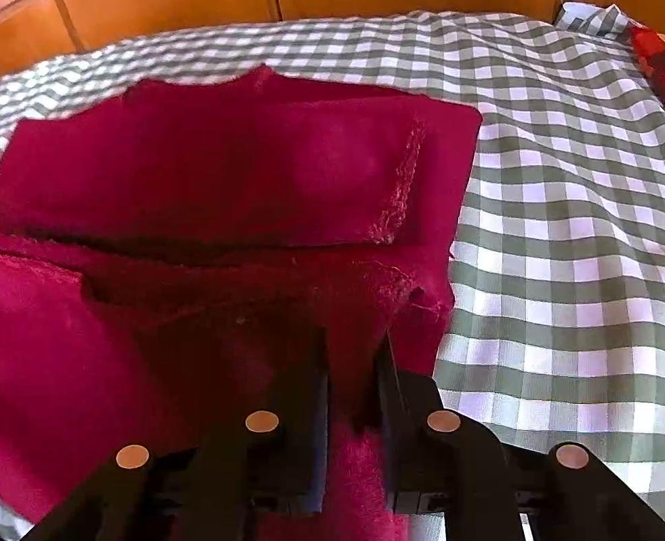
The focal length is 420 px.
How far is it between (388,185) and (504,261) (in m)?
0.08

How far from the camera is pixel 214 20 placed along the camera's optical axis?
53.1cm

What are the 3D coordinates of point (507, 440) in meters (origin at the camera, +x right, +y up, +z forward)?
(0.078, -0.078, 0.167)

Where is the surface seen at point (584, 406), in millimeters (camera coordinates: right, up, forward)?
(119, -67, 167)

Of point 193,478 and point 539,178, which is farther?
point 539,178

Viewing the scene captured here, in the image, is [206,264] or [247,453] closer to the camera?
[247,453]

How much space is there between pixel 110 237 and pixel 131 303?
0.07 meters

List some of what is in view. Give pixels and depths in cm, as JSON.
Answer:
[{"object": "bed", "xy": [589, 207], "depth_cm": 23.3}, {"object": "crimson garment", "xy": [230, 173], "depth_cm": 24.8}]

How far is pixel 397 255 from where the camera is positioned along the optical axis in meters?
0.20

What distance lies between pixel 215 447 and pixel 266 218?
0.536 feet

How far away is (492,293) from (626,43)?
0.42 meters

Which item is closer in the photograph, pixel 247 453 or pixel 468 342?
pixel 247 453

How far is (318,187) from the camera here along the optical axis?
231 millimetres

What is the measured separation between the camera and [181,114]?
0.951 ft

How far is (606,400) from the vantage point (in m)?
0.17

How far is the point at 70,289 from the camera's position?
0.20 meters

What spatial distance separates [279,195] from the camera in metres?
0.23

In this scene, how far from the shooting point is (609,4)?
38.9cm
